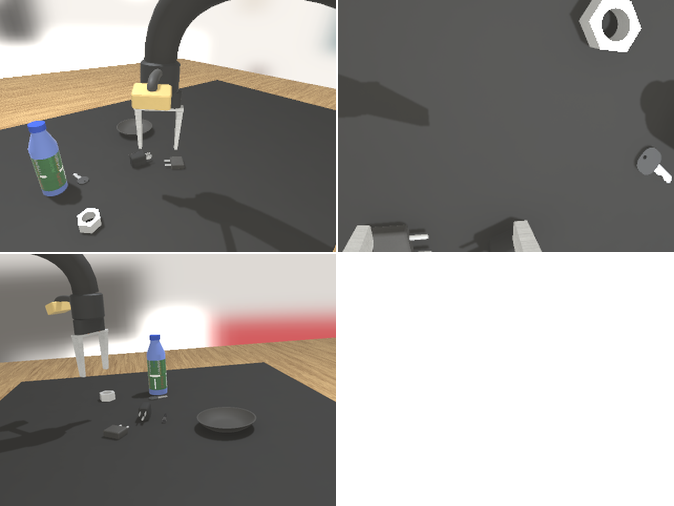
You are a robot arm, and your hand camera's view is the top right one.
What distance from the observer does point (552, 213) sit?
30.0 cm

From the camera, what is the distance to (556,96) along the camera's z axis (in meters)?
0.266

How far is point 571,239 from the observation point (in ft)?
1.028

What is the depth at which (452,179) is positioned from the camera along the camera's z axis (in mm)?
273

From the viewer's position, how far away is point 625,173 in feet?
0.986

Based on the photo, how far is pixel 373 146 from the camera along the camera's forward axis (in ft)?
0.832

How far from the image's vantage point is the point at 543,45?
0.827ft

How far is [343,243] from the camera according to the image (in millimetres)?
277
